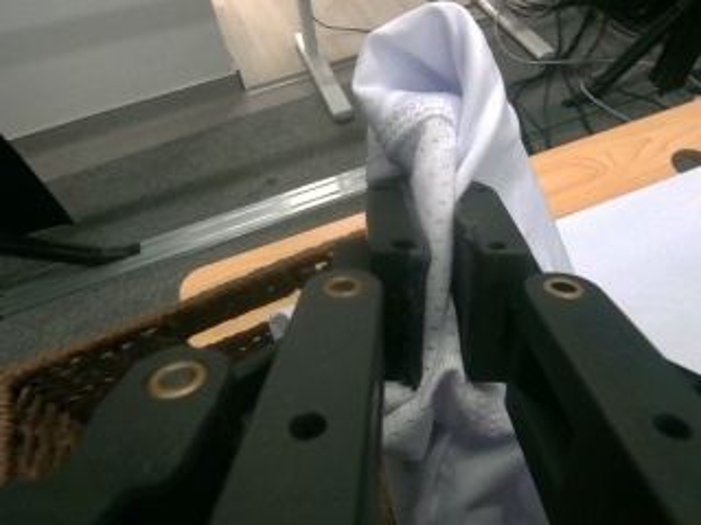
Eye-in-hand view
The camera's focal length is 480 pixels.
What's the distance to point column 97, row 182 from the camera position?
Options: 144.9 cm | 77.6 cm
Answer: 144.9 cm
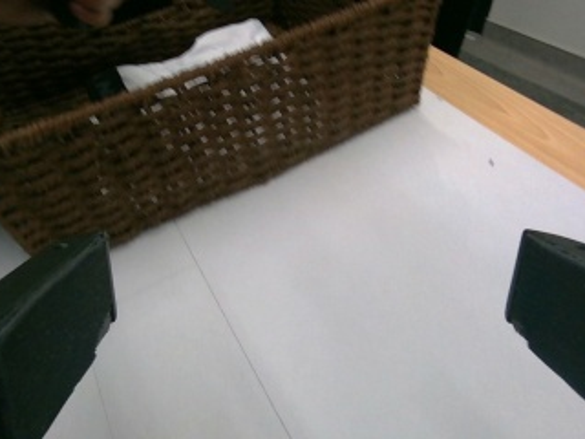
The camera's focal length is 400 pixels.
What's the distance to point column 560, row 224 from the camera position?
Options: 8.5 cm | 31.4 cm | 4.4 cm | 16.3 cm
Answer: 31.4 cm
